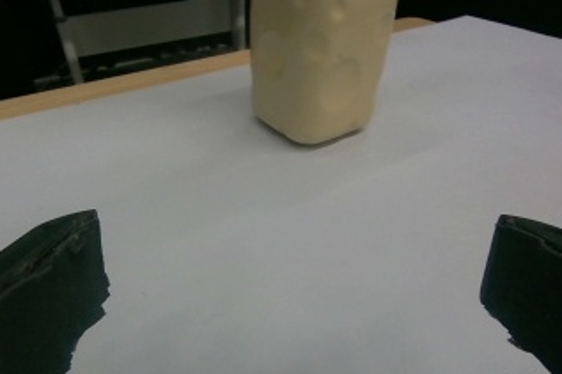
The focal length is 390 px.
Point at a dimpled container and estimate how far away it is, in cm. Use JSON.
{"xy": [321, 39], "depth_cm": 24.2}
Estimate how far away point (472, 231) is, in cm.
23.1
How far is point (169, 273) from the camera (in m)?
0.205
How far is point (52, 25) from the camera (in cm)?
142.6
